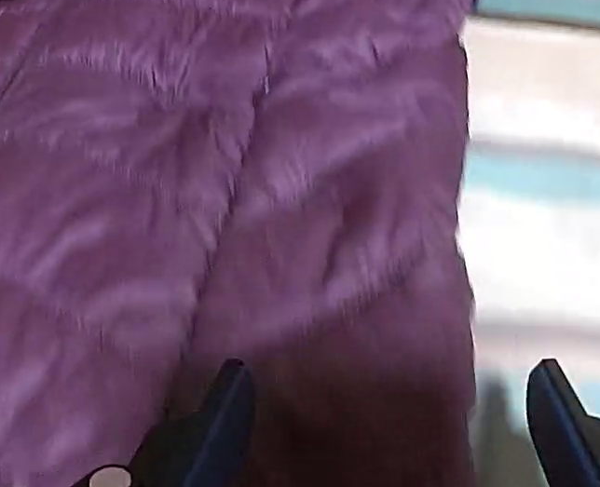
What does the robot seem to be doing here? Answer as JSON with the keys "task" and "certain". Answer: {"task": "handling or folding a quilted purple item", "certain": false}
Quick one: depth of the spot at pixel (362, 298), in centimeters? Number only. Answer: 14.7
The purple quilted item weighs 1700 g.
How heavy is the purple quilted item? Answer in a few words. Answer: 1700 g
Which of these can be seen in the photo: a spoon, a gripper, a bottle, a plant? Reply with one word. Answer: Gripper
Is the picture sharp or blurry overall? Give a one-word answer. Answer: Blurry
